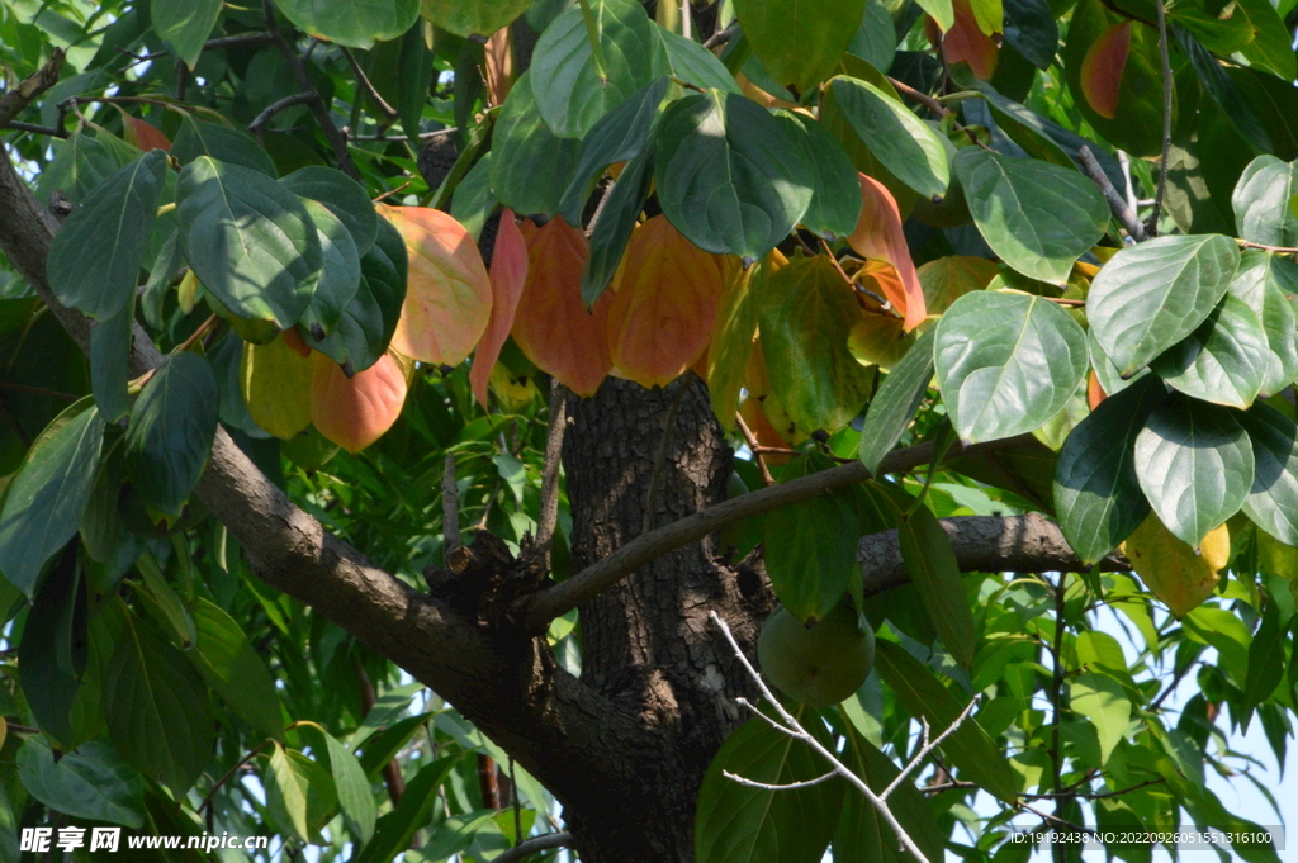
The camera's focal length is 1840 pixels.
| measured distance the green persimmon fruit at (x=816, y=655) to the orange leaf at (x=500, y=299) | 32.6 centimeters |
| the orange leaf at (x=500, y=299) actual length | 10.5 centimeters |
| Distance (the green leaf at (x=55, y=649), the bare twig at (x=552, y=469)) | 32.5 centimeters |
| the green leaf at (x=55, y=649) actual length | 11.7 centimeters |
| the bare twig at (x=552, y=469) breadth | 1.1 centimeters |
